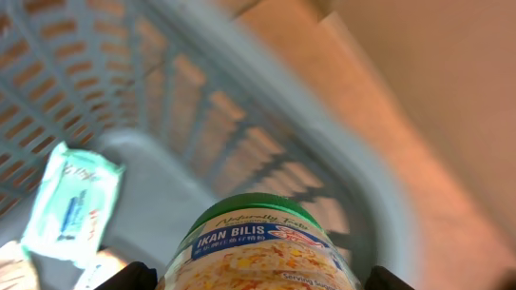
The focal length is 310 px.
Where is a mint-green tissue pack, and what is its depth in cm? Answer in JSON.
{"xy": [76, 199], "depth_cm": 32.5}
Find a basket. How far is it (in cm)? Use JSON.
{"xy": [137, 79], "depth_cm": 27.1}
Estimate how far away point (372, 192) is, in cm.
17.1
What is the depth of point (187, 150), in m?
0.339
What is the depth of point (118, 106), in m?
0.322
